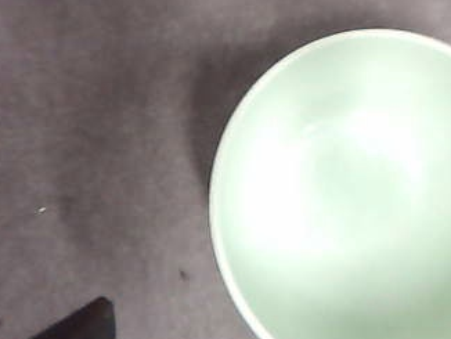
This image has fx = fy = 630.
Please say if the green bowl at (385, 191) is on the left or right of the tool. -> Right, I think.
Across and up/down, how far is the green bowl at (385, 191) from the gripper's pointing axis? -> Go 0.033 metres to the right and 0.042 metres down.
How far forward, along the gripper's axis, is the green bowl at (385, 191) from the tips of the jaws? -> Approx. 0.159 metres.
